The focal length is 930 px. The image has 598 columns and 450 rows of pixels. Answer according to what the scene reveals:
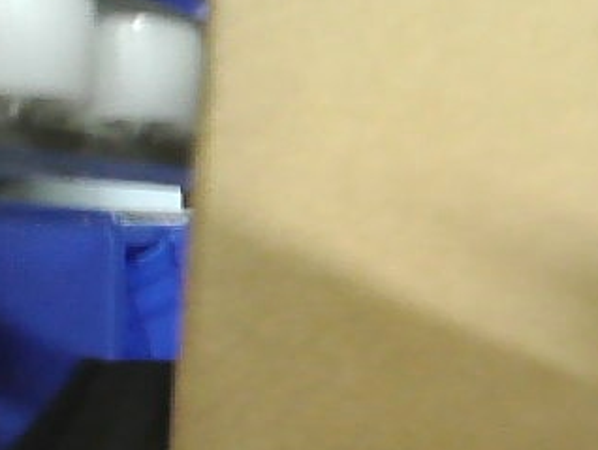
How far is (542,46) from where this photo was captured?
87 millimetres

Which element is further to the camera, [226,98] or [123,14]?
[123,14]

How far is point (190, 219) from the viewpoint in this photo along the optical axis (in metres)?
0.099

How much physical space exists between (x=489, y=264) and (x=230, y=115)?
29 mm

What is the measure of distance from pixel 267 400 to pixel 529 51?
43 millimetres

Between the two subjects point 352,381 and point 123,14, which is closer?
point 352,381

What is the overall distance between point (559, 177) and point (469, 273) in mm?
13

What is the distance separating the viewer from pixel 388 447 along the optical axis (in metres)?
0.093

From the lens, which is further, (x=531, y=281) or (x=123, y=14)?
(x=123, y=14)

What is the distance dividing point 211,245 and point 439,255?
0.022m

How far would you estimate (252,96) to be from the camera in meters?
0.091

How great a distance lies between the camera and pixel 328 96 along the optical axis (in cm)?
8.9

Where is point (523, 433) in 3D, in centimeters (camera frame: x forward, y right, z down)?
(9.2, 2.2, 2.1)

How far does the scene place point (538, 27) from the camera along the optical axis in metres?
0.087

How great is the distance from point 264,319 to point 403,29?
3.1cm

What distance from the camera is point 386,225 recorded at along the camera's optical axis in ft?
0.290

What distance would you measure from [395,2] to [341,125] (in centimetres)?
1.3

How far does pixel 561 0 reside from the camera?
0.288 feet

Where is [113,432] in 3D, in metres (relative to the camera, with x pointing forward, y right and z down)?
(0.095, -0.018, 0.020)

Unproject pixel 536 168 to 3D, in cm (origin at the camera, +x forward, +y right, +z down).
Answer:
(8.7, 2.3, -0.5)

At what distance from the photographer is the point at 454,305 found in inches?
3.54
